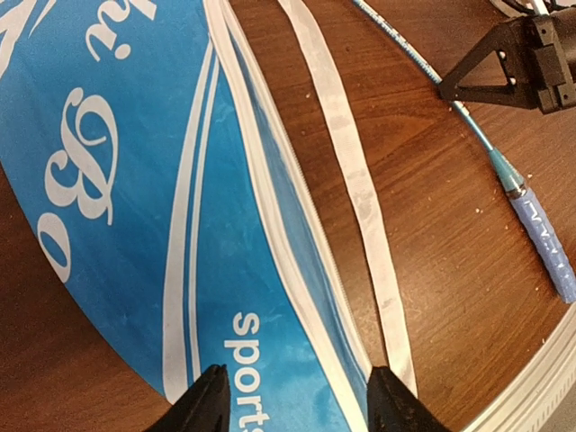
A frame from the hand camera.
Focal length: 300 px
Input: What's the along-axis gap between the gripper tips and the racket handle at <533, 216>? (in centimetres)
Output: 14.4
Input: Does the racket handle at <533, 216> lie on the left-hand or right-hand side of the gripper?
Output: right
